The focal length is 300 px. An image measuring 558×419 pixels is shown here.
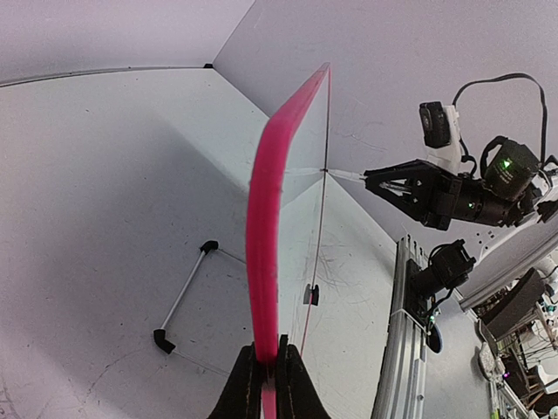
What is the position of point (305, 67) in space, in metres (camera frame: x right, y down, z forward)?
(0.088, -0.352, 0.710)

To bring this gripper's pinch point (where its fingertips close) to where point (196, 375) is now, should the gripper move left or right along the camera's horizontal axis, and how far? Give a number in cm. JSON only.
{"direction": "left", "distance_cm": 7.3}

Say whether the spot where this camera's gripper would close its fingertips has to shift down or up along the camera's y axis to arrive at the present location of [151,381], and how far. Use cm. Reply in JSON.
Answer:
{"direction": "down", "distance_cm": 10.7}

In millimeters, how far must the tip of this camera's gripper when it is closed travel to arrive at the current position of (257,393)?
24

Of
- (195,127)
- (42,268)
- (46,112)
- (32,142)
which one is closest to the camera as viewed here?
(42,268)

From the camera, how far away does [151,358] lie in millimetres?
235

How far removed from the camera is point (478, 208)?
308 millimetres

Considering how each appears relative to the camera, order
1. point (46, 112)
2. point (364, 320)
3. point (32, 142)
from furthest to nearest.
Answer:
point (364, 320)
point (46, 112)
point (32, 142)

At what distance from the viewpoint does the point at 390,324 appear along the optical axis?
1.608 feet

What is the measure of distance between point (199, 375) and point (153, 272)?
4.66 inches

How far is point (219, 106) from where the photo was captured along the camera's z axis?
2.109 ft

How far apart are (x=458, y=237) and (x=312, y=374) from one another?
601mm

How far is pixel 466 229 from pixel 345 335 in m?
0.513

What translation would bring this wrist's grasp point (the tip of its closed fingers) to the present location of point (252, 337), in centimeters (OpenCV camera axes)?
(-2.2, 10.1, 22.3)

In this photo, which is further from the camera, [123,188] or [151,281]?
[123,188]

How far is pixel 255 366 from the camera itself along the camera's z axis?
0.079 meters

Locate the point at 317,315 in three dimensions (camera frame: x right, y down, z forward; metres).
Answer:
(0.066, 0.158, 0.399)

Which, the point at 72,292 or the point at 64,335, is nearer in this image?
the point at 64,335

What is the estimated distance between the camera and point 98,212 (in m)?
0.298

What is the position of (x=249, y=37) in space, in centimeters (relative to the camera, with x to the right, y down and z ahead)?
(-6.0, -46.3, 73.4)

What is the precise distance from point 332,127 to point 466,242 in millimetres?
432

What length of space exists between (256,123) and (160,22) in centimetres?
32.9

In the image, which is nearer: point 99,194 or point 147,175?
point 99,194

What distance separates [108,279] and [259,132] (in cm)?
50.2

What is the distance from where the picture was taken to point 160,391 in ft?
0.713

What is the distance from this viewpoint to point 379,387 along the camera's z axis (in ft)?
1.216

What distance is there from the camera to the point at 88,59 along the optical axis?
447 millimetres
